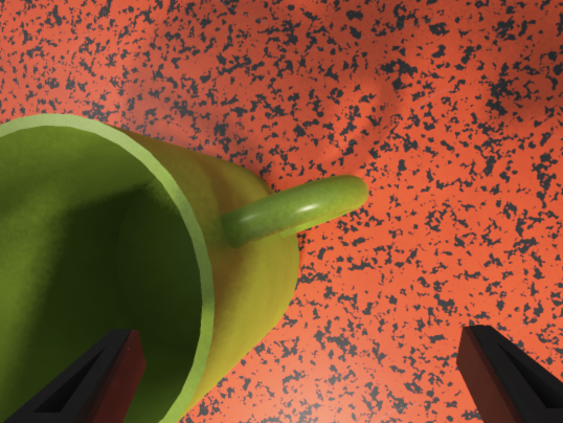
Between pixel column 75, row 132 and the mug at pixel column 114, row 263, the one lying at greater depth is the mug at pixel column 114, row 263.
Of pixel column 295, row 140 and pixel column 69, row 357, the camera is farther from pixel column 295, row 140.
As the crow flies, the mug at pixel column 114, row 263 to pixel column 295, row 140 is 10.2 centimeters.
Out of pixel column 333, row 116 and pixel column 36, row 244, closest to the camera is pixel column 36, row 244.
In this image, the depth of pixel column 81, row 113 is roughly 21.0 centimeters.
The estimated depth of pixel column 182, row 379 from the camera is 15.6 centimeters.
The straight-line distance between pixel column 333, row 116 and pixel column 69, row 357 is 13.7 centimeters.
